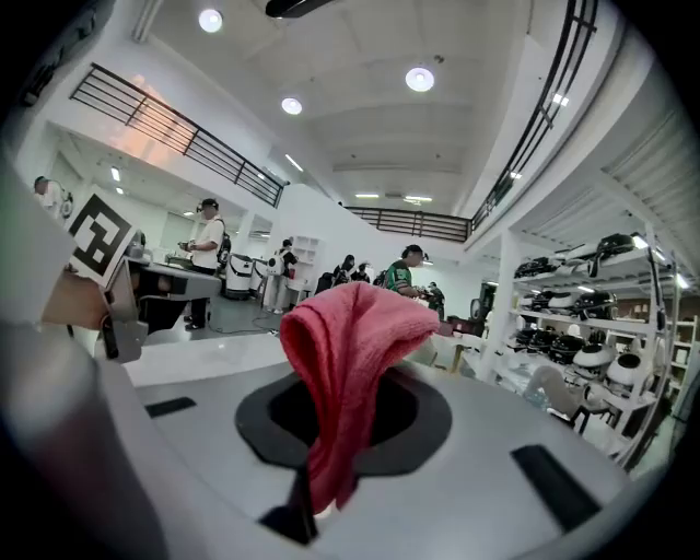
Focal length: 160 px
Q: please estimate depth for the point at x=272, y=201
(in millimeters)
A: 4808 millimeters
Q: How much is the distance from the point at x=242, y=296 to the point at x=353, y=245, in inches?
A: 115.2 inches
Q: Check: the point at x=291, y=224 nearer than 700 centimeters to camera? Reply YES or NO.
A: YES
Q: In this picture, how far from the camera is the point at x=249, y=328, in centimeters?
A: 225.2 centimeters
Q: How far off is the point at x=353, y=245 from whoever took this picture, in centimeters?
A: 376.1 centimeters
